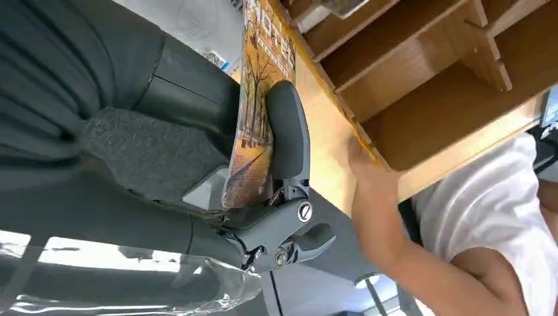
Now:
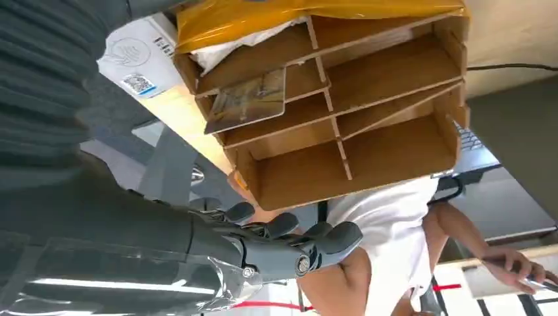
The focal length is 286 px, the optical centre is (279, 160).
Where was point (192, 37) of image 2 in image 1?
out of view
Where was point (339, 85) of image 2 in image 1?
out of view
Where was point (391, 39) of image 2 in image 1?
out of view
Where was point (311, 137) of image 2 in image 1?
[427, 67]
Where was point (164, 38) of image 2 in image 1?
out of view
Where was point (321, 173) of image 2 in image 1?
[461, 101]
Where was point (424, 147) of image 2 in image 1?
out of view
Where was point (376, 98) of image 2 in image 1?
out of view
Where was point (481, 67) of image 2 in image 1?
out of view
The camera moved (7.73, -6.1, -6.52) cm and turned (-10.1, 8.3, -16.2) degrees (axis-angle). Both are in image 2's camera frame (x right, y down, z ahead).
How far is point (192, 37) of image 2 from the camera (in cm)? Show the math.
Same point in image 1: out of view, so can't triangulate
Depth by eye ~ 20.5 cm
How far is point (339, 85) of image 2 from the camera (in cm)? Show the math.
Same point in image 1: out of view, so can't triangulate
Depth by eye ~ 24.3 cm
